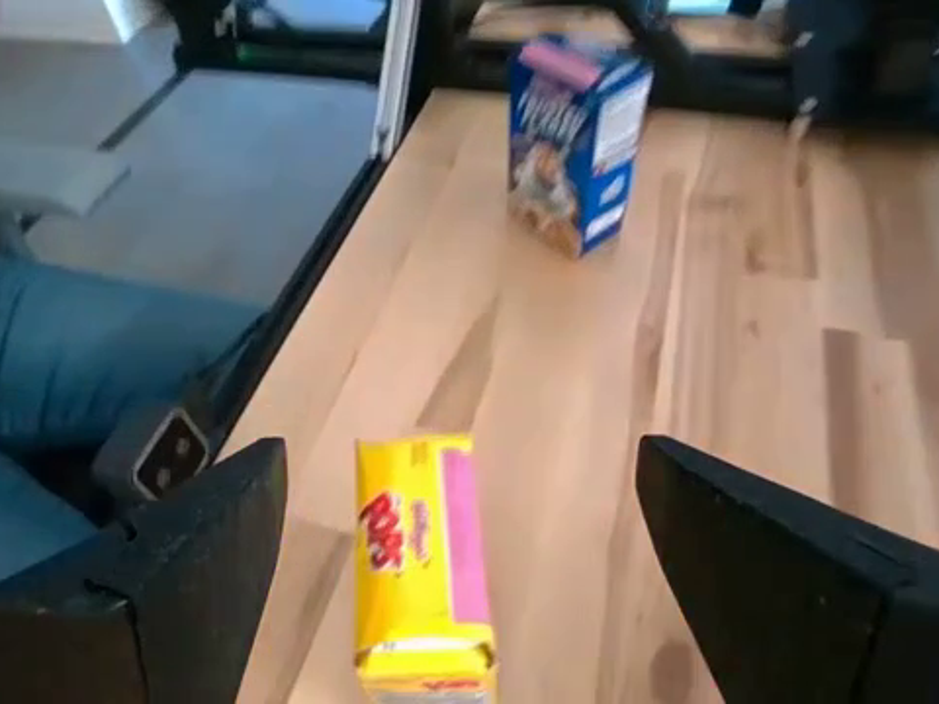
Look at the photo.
I need to know whether the blue cereal box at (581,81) is less than 500 mm from the hand's fingertips. Yes or no?
Answer:
Yes.
